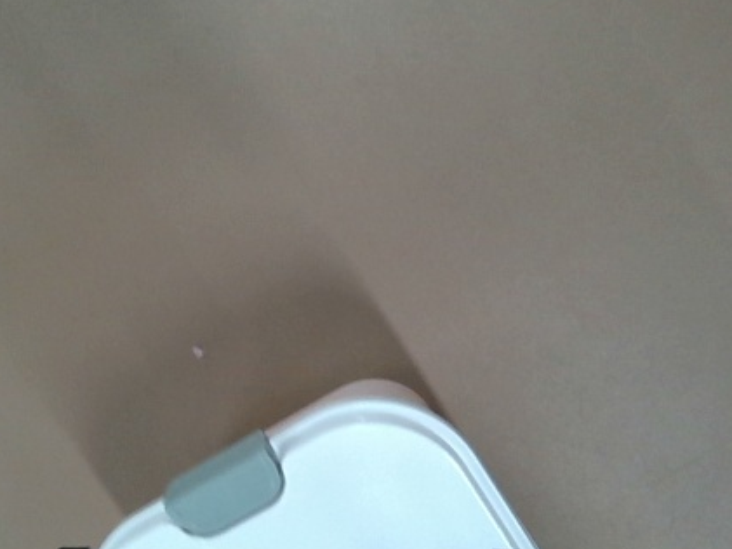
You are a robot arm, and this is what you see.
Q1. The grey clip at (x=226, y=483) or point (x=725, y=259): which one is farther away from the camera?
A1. Point (x=725, y=259)

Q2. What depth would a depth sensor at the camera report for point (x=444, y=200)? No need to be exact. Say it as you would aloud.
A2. Forty-seven centimetres

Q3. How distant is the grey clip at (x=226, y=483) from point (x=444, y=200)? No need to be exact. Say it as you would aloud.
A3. Twenty-four centimetres

